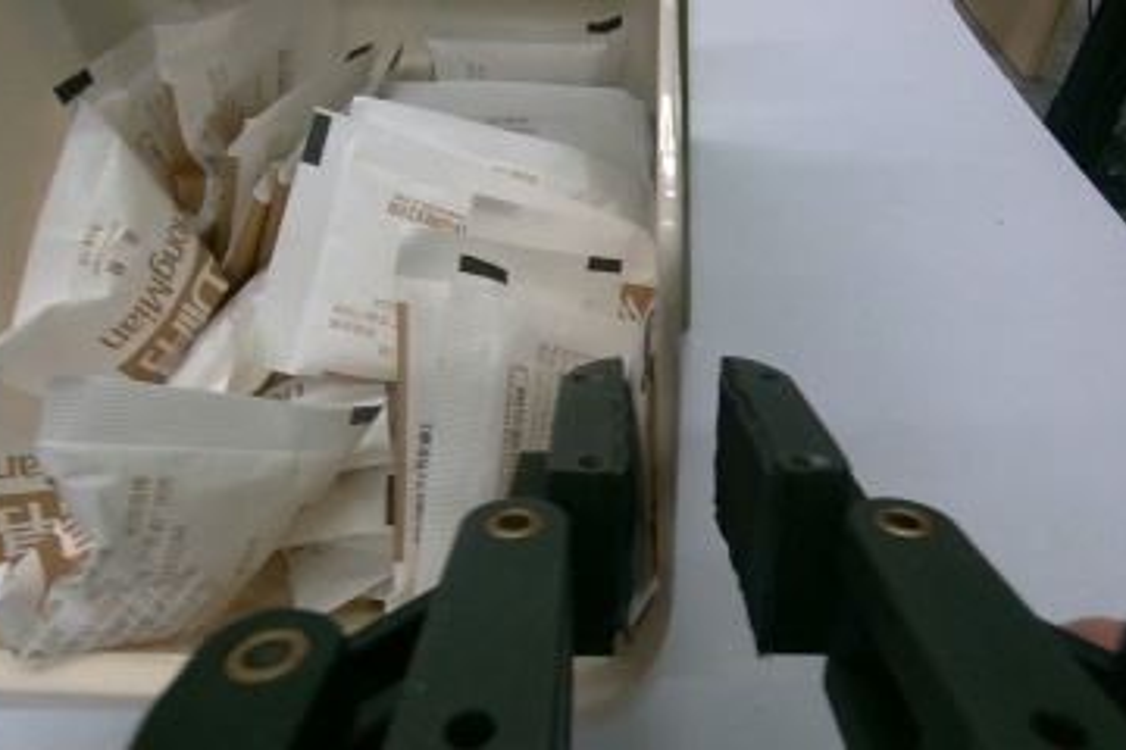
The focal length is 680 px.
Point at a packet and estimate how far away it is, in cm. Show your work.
Pixel: (189, 470)
Edge pixels: (162, 639), (191, 391)
Size in pixels = √((191 - 162)² + (639 - 391)²) = 250 px
Actual size ≈ 3.9 cm
Depth = focal length × actual size / size in pixels = 680 × 3.9 / 250 = 10.6 cm
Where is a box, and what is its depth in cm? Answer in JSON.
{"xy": [23, 42], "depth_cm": 13.7}
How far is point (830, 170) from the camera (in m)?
0.265
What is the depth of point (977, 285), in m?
0.215
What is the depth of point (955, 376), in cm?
19.3
